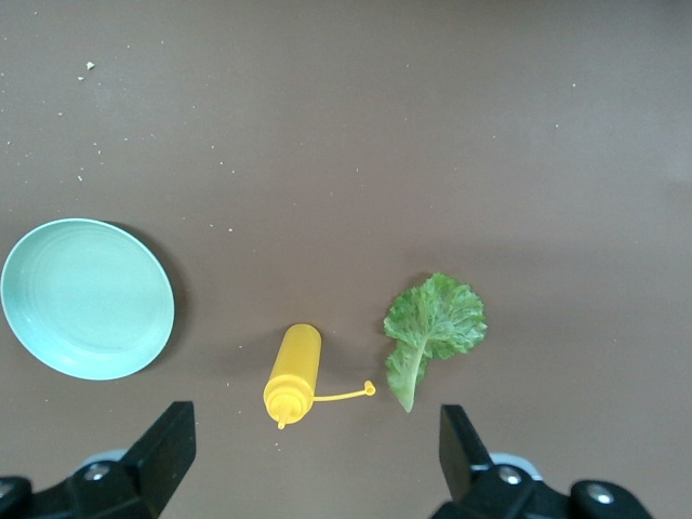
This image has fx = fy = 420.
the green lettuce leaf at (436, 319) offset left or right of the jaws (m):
right by 0.119
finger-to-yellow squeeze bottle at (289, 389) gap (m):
0.229
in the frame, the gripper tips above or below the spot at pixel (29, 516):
above
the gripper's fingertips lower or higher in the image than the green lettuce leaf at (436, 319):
lower
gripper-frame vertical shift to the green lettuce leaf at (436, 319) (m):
down by 0.050
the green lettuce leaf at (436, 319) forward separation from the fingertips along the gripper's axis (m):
0.336
